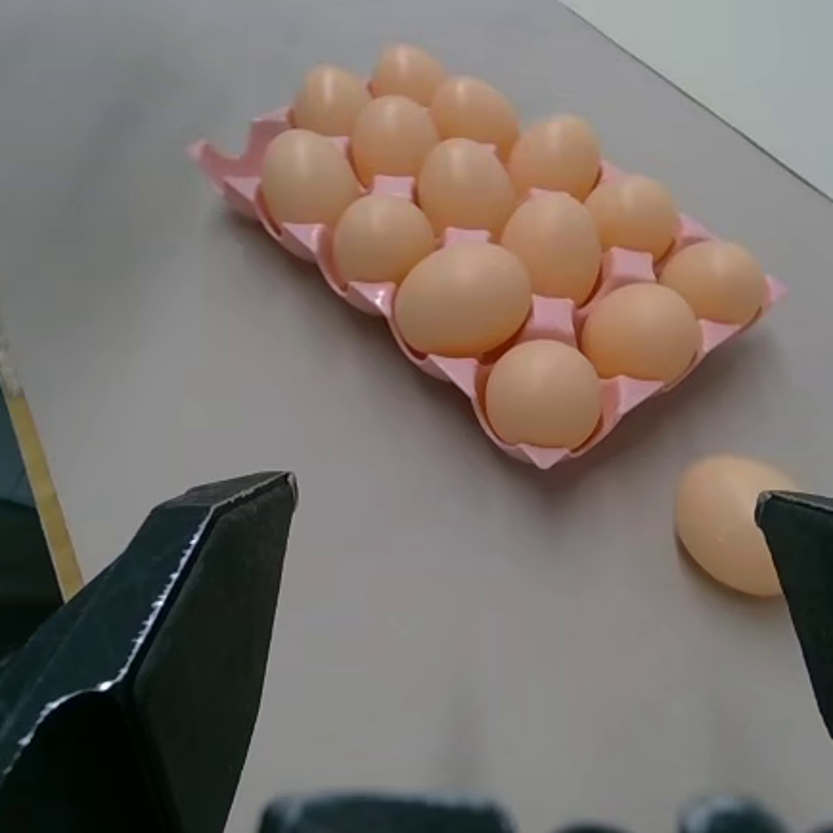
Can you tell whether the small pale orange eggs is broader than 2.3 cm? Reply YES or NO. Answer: YES
